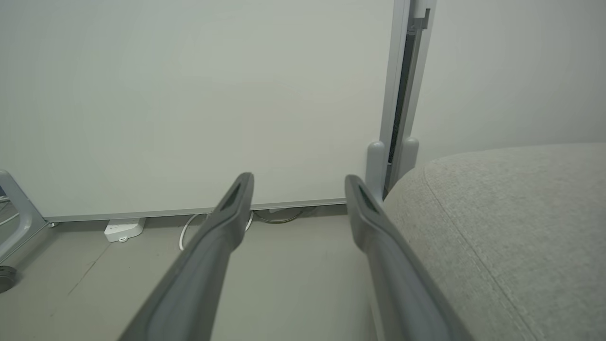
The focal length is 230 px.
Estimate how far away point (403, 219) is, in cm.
25.4
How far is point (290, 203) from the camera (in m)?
0.627
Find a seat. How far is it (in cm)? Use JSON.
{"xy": [511, 228], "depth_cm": 17.0}
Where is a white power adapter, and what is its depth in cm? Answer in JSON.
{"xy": [123, 230], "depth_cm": 64.2}
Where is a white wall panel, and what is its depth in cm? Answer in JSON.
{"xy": [189, 94], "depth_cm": 46.8}
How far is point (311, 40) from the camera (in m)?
0.426
